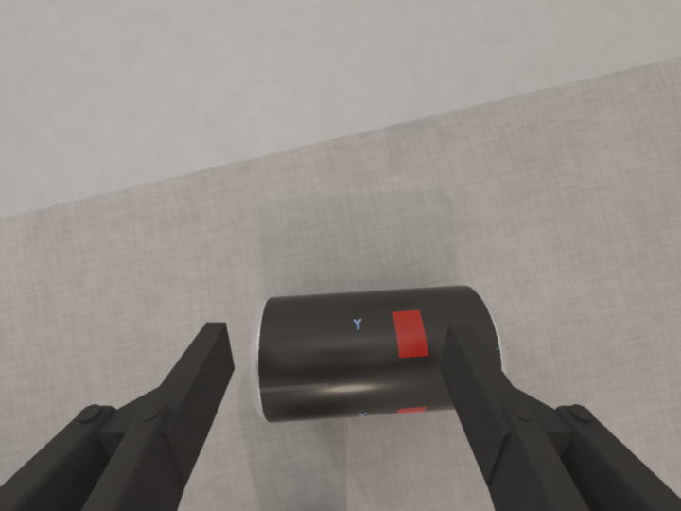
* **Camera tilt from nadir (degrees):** 4 degrees
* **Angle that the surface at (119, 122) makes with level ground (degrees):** 0 degrees
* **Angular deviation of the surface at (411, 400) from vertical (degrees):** 56 degrees
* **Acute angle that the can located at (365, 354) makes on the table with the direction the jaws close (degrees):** 4 degrees
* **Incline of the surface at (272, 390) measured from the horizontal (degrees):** 12 degrees
